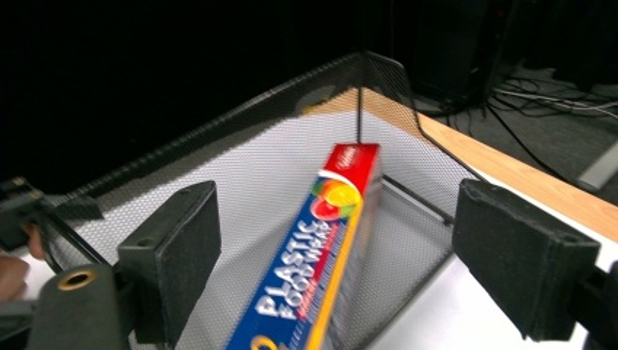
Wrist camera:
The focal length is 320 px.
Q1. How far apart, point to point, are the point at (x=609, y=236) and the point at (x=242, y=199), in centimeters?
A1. 40.4

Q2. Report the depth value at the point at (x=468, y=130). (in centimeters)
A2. 156.1

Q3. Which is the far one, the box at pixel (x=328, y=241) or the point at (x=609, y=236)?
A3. point at (x=609, y=236)

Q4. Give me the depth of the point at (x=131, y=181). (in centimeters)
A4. 23.0

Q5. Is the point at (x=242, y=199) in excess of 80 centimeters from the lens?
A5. no

